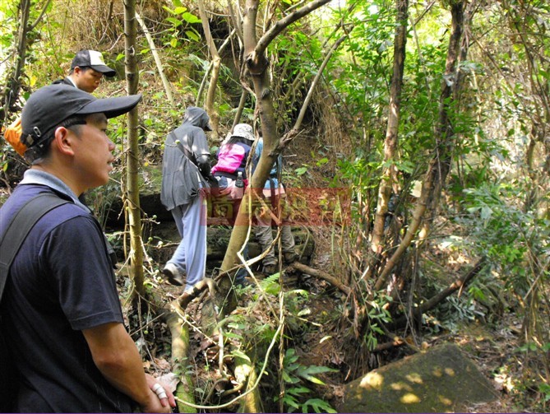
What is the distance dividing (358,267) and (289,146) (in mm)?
4498

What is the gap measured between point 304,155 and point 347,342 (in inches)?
187

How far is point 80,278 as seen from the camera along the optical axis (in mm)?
1384

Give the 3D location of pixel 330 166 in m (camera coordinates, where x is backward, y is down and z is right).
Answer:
(-8.48, -0.75, 1.04)

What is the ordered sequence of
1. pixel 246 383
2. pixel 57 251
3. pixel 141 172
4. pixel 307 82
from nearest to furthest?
1. pixel 57 251
2. pixel 246 383
3. pixel 141 172
4. pixel 307 82

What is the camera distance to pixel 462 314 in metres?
5.97

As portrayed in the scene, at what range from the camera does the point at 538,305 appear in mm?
4461

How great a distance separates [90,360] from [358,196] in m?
3.92

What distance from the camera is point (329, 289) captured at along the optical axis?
628 centimetres

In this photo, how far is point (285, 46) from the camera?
5.14m

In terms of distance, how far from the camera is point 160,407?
171 centimetres

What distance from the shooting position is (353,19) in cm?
480

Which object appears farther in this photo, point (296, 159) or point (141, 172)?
point (296, 159)

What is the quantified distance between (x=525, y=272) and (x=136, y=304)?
11.5ft

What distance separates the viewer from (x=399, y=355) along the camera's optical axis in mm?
5312

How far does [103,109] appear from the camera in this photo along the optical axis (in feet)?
5.47

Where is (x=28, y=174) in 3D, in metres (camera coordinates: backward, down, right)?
(-1.54, -0.11, -0.83)

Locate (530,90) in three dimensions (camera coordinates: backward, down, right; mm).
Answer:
(-4336, -1106, 2423)

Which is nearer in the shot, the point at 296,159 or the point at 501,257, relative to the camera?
the point at 501,257

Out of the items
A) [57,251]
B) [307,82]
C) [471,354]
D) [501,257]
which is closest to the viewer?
[57,251]

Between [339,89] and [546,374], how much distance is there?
3.61 m

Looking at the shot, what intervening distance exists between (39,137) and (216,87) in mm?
6271

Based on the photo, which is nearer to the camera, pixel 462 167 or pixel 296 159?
pixel 462 167
